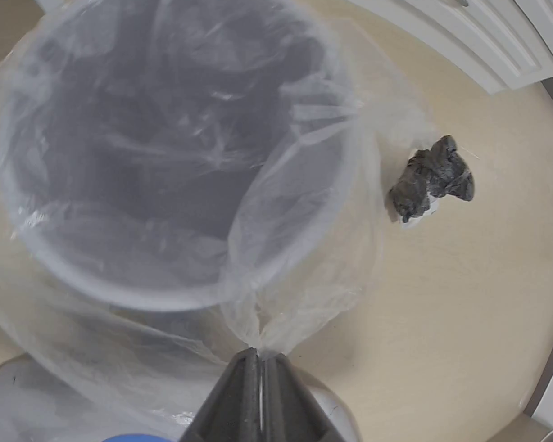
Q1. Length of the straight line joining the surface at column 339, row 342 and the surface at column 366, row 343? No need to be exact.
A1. Just about 66 millimeters.

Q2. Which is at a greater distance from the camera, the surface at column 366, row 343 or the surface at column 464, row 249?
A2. The surface at column 464, row 249 is the more distant one.

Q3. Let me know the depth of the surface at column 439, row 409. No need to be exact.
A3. It's roughly 530 millimeters from the lens.

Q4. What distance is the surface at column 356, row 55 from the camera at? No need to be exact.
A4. Somewhere near 412 millimeters.

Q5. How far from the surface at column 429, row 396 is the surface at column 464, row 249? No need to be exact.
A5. Roughly 432 millimeters.

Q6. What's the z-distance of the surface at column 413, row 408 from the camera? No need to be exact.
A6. Approximately 488 millimeters.

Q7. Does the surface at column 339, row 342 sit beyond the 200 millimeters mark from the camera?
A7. Yes.

